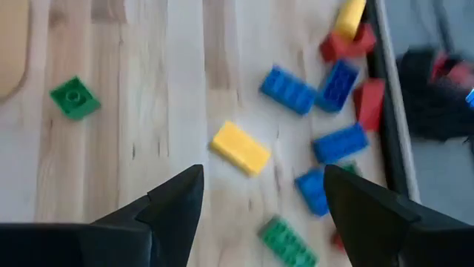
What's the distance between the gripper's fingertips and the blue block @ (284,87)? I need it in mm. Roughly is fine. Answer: 195 millimeters
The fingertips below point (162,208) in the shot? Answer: No
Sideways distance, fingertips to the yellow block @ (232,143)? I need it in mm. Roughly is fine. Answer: Left by 19 millimeters
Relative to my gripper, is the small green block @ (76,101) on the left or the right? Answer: Left
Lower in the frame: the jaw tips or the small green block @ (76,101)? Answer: The jaw tips
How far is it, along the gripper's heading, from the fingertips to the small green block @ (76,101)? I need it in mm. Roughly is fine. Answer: 140 millimeters
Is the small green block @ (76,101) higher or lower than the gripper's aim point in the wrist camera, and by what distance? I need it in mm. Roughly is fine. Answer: Up by 3 millimeters
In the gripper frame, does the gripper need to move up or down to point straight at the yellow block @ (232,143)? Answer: Down
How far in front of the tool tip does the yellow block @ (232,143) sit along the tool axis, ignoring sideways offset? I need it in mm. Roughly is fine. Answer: 140 millimeters
